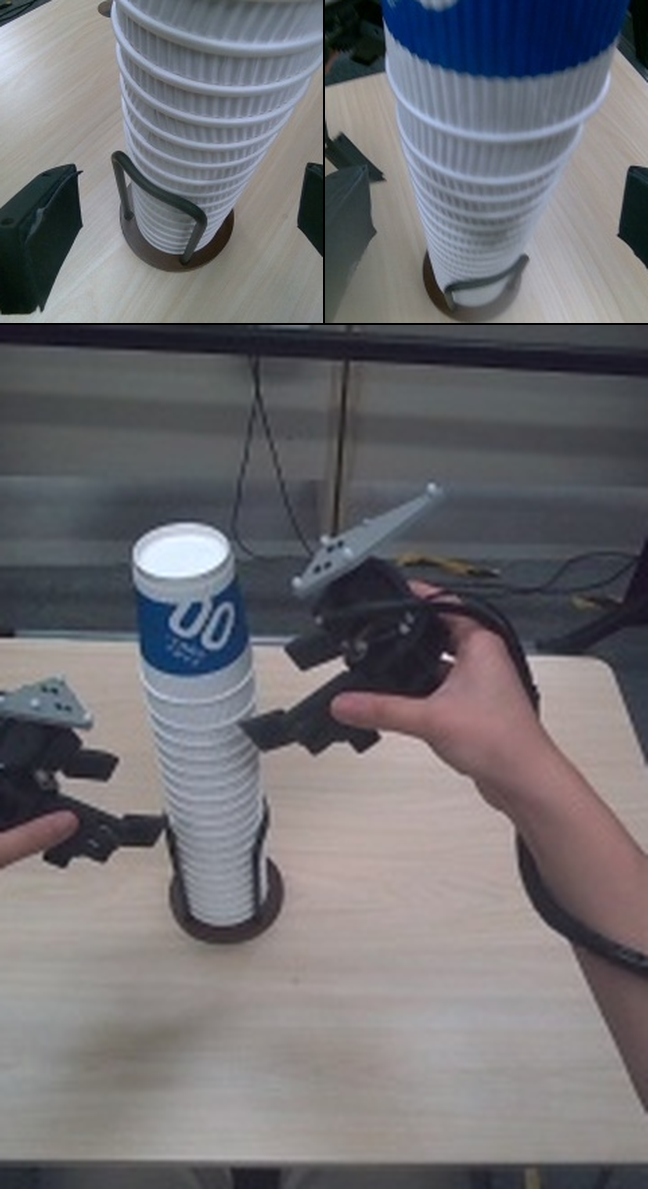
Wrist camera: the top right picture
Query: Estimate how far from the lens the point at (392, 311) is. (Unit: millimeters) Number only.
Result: 335
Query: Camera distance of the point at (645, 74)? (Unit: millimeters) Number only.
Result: 1461
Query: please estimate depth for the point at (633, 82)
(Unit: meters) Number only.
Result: 0.528
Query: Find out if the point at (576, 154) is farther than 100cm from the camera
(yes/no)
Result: no
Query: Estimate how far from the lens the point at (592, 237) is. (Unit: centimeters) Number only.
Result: 39.1
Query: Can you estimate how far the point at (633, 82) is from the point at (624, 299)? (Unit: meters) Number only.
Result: 0.332
